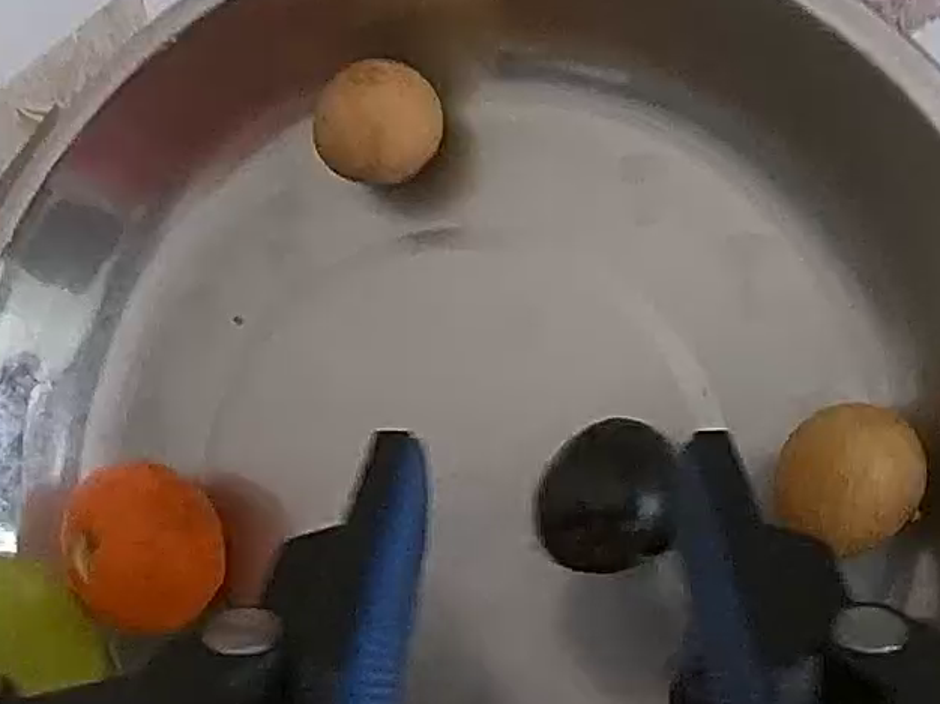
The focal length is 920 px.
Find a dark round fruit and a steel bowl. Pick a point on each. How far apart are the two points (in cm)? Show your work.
Dark round fruit: pixel (602, 515), depth ≈ 14.2 cm
Steel bowl: pixel (701, 197), depth ≈ 17.3 cm
Gap in the image plane ≈ 5.6 cm
Depth gap = 17.3 − 14.2 = 3.1 cm
Distance = √(gap in the image plane² + depth gap²) = √(5.6² + 3.1²) = 6.4 cm
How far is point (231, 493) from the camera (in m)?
0.186
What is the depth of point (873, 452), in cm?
13.1
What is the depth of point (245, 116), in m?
0.200
